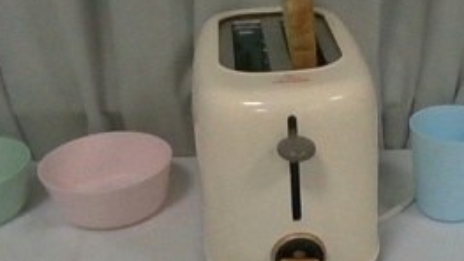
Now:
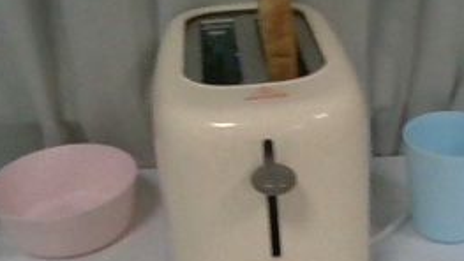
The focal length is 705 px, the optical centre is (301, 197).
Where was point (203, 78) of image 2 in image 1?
[236, 67]
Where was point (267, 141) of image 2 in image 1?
[291, 117]
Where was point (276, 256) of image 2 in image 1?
[296, 219]
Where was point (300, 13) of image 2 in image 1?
[320, 15]
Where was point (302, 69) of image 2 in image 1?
[321, 61]
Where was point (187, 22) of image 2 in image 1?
[221, 22]
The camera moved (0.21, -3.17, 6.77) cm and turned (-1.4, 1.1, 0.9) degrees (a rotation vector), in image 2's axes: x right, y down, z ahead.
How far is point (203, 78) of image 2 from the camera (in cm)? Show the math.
In image 1: (236, 67)
Lens distortion: small
With the camera's turn undone = (236, 67) rotated by (1.4, -1.1, -0.9) degrees = (220, 50)
Parallax in y = 50 - 78 = -28 px
Pixels from centre = 50 - 197 = -147 px
Depth = (focal length · move down - pixels from centre · move ahead) / parallax = (705 · (-3.17) - (-147) · 6.77) / (-28) = (-2234.85 - (-995.19)) / (-28) = -1239.66 / (-28) = 44.3 cm
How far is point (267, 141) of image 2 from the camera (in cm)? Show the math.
In image 1: (291, 117)
Lens distortion: small
With the camera's turn undone = (291, 117) rotated by (1.4, -1.1, -0.9) degrees = (276, 100)
Parallax in y = 100 - 141 = -41 px
Pixels from centre = 100 - 197 = -97 px
Depth = (focal length · move down - pixels from centre · move ahead) / parallax = (705 · (-3.17) - (-97) · 6.77) / (-41) = (-2234.85 - (-656.69)) / (-41) = -1578.16 / (-41) = 38.5 cm
